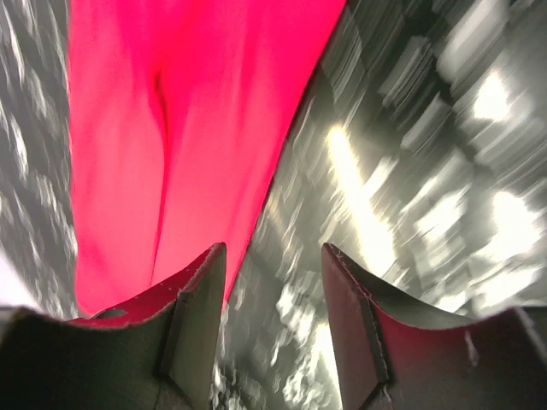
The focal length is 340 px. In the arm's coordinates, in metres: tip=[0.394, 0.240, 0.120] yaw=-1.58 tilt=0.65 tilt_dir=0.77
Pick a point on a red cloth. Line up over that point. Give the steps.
Red cloth: at (186, 87)
Where the gripper would land: (345, 181)
Offset right in the picture ≈ -0.122 m
Offset up in the picture ≈ 0.060 m
Picture right, in the arm's axes = (cos(yaw), sin(yaw)) = (cos(-1.58), sin(-1.58)) = (-0.009, -1.000)
Picture up, in the arm's axes = (-sin(yaw), cos(yaw)) = (1.000, -0.009)
Move = offset right × picture right + offset up × picture up = -0.122 × (-0.009, -1.000) + 0.060 × (1.000, -0.009) = (0.061, 0.121) m
New position = tip + move = (0.394, 0.240) + (0.061, 0.121) = (0.455, 0.361) m
Length of the move = √(0.061² + 0.121²) = 0.136 m
Lined up already (within 0.02 m)? 0.136 ≥ 0.02, so no
